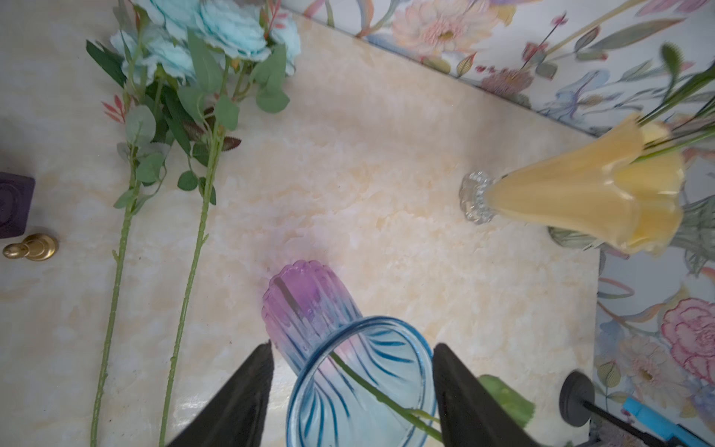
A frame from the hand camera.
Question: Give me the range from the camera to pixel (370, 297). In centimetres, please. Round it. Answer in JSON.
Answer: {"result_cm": 39}

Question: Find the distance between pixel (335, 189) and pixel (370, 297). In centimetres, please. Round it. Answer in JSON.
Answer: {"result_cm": 16}

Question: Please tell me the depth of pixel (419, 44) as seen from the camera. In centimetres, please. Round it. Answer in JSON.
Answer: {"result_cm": 38}

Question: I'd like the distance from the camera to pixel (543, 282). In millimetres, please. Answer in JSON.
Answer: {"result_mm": 549}

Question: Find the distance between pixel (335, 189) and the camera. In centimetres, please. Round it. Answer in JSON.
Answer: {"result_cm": 36}

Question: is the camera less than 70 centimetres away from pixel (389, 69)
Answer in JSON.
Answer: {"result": true}

